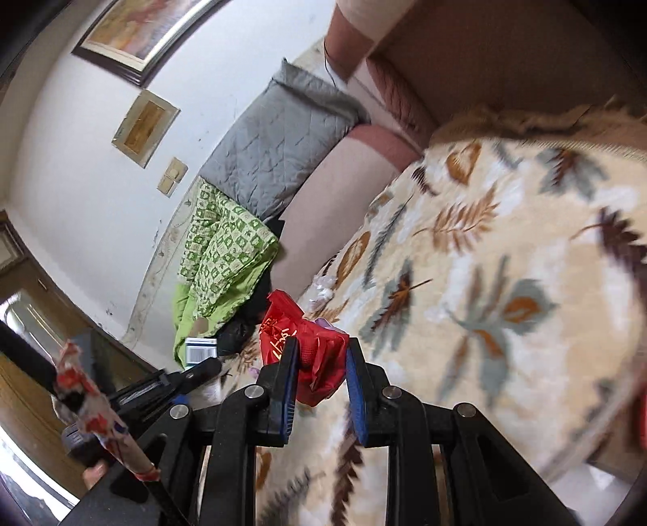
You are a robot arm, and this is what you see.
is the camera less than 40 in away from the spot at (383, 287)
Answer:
yes
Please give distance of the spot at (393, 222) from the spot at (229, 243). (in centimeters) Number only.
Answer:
53.6
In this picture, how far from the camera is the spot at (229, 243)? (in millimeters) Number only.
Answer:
793
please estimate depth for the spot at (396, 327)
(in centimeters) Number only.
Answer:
33.9
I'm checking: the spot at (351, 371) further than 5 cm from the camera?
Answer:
yes
